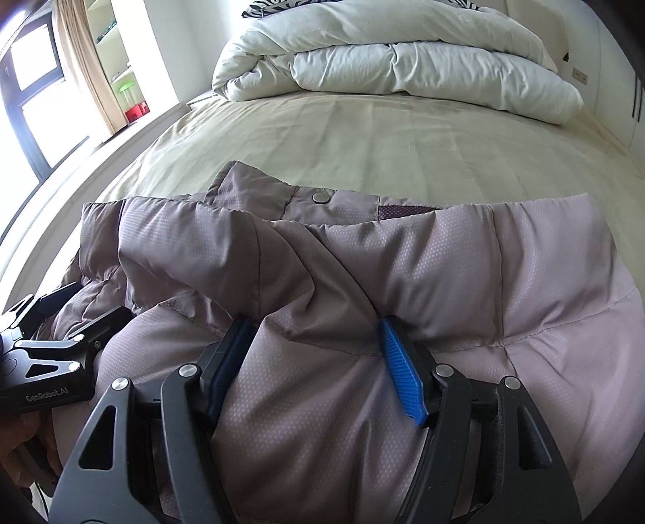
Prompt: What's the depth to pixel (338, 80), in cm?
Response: 45.3 centimetres.

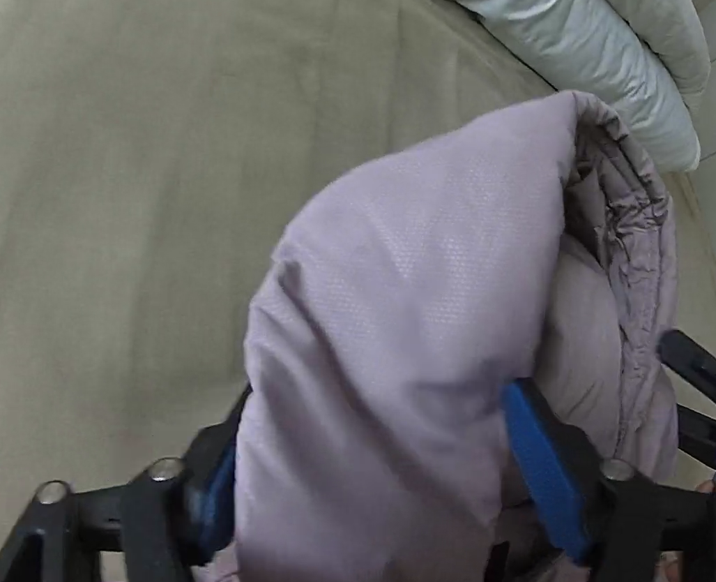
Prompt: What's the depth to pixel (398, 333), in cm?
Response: 10.6 centimetres.

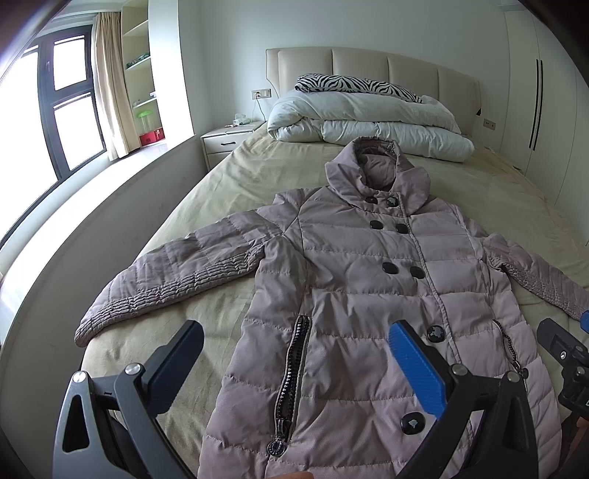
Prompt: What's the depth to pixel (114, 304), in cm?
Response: 28.0 centimetres.

